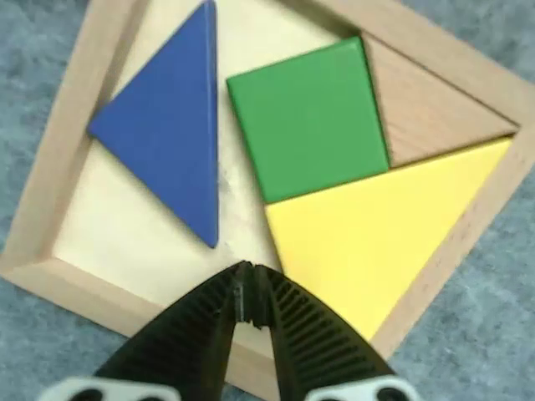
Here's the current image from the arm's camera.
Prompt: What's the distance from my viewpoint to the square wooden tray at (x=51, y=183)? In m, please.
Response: 0.108 m

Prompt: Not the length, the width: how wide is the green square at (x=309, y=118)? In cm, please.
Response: 3.6 cm

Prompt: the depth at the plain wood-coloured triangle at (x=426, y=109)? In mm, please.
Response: 99 mm

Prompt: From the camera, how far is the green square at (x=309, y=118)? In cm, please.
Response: 9.9 cm

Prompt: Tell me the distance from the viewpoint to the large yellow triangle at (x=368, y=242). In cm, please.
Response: 10.7 cm

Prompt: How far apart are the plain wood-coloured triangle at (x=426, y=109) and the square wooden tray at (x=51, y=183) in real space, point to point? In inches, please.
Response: 4.2 in

